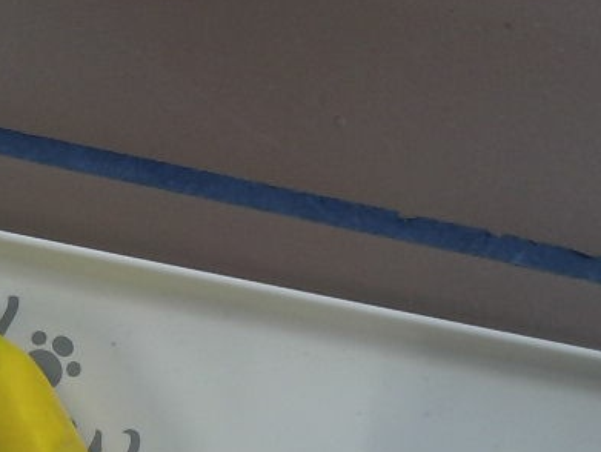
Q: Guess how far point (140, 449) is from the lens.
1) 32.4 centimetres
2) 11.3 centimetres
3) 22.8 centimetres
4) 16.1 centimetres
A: 3
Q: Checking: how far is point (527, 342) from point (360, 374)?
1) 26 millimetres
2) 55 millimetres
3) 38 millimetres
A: 2
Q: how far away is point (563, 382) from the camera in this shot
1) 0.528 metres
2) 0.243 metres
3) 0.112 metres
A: 2
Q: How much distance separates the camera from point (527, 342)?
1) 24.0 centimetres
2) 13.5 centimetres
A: 1
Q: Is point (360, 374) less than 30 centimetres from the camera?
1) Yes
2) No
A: 1
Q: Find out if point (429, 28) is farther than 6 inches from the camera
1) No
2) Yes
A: 2
